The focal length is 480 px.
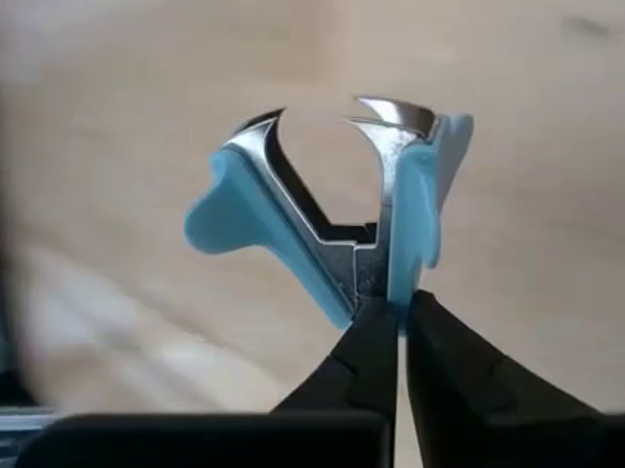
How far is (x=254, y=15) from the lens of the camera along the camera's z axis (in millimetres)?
211

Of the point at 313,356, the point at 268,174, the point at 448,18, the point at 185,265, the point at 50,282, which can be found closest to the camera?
the point at 268,174

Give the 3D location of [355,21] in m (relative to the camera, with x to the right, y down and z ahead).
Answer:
(0.016, -0.077, 0.171)

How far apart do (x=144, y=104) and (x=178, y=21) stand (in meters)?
0.065

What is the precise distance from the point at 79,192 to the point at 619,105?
0.413 meters

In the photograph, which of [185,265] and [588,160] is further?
[185,265]

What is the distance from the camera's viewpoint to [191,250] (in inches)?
11.56

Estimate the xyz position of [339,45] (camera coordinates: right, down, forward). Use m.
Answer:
(0.010, -0.071, 0.179)

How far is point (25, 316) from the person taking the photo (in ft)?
2.179

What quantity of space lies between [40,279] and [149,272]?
307mm

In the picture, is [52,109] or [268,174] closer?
[268,174]

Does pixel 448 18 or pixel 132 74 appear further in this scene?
pixel 132 74

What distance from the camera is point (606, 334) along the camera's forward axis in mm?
126

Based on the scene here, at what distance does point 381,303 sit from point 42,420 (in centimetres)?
66.3

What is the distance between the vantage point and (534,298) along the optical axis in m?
0.140

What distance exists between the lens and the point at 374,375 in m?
0.067

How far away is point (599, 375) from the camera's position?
12.9 centimetres

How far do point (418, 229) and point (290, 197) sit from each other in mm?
30

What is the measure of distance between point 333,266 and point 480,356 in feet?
0.147

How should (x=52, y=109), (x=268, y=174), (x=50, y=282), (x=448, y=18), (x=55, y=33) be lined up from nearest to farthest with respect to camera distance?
(x=268, y=174)
(x=448, y=18)
(x=55, y=33)
(x=52, y=109)
(x=50, y=282)

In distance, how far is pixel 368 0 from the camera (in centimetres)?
16.5

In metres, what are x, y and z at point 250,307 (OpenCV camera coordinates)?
(-0.032, 0.039, 0.258)

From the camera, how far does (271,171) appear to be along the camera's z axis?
0.110m
